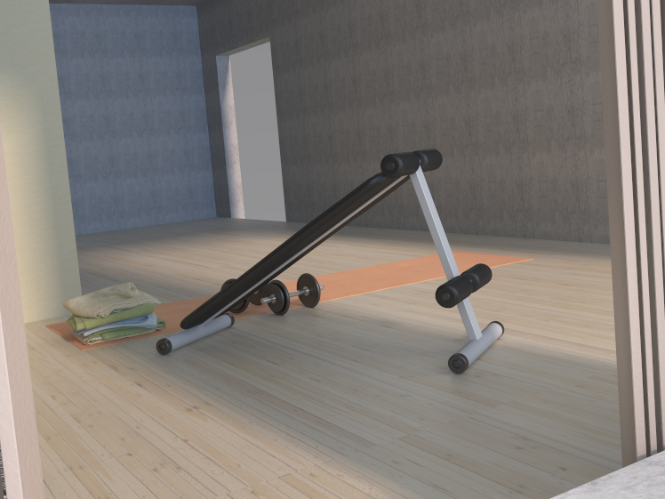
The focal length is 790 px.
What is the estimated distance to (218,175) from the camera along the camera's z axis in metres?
10.2

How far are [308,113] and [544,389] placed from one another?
6026 millimetres

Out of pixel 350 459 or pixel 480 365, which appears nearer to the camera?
pixel 350 459

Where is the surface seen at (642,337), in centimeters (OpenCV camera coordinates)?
(50, 14, 131)

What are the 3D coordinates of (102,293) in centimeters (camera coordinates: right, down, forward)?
(-109, 21, 372)

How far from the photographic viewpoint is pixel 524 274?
4405mm

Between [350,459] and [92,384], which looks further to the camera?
[92,384]

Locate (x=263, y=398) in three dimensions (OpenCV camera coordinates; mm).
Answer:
(-225, 481, 2575)

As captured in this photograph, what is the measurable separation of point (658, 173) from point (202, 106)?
934 centimetres

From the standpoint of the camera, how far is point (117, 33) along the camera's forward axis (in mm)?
9535

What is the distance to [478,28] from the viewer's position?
592 centimetres

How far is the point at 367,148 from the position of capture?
7334 millimetres

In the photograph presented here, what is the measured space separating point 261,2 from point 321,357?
646 centimetres

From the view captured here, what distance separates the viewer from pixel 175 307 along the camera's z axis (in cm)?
425

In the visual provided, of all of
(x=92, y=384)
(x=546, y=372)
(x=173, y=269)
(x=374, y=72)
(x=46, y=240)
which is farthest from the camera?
(x=374, y=72)

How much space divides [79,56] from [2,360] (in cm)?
930

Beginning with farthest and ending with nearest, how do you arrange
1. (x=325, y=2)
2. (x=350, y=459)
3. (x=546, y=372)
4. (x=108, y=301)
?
(x=325, y=2), (x=108, y=301), (x=546, y=372), (x=350, y=459)

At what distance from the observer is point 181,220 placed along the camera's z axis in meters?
10.2

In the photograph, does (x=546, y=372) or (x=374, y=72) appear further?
(x=374, y=72)

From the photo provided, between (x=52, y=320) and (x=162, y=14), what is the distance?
6625mm

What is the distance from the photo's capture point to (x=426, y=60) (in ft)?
21.2

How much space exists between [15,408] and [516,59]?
5.36 m

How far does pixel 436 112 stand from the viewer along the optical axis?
6.46 metres
